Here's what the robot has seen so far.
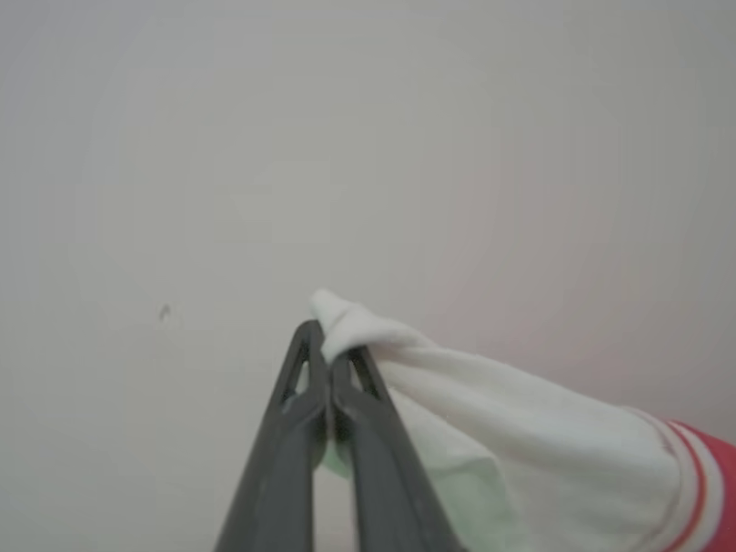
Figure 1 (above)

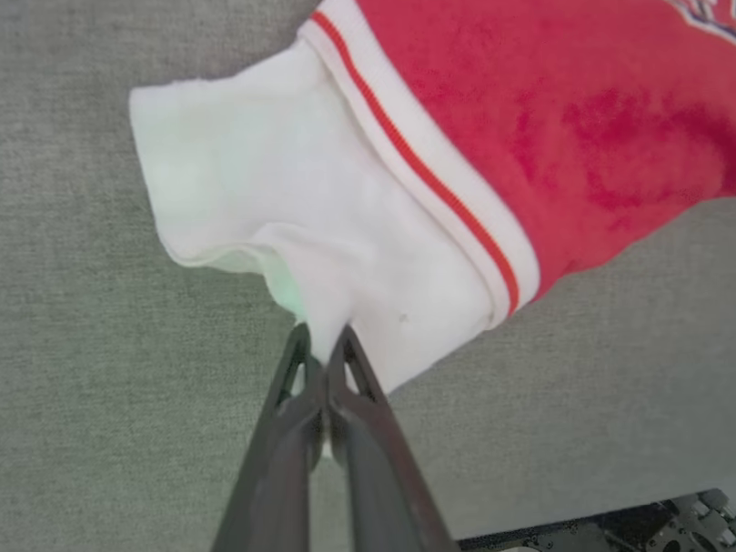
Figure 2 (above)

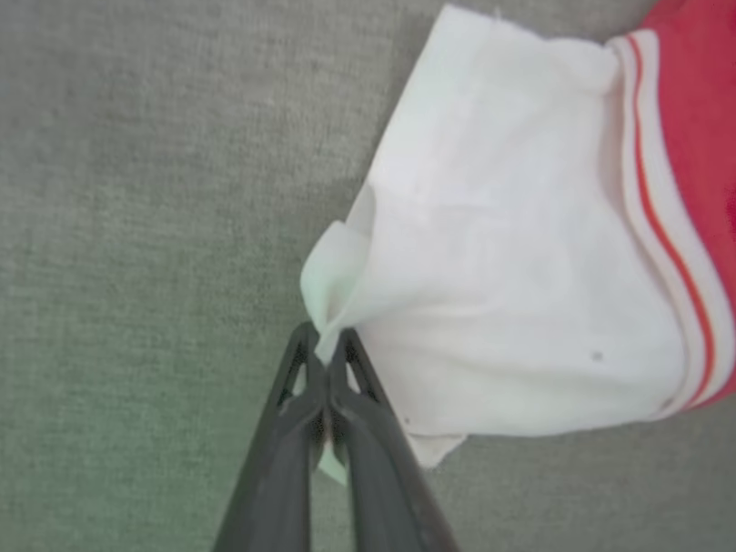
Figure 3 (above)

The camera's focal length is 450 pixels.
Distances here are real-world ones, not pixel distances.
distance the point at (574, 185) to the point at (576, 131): 16 mm
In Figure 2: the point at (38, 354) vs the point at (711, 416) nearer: the point at (38, 354)
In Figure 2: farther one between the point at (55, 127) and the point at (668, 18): the point at (668, 18)
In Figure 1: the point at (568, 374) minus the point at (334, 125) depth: -43 mm
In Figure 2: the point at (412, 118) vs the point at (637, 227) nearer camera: the point at (412, 118)
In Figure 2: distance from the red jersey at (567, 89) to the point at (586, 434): 133 mm
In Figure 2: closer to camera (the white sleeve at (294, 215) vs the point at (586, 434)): the white sleeve at (294, 215)
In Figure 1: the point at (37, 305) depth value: 297 mm
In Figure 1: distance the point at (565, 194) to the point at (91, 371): 367 mm
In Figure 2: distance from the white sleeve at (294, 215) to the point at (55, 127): 71 mm
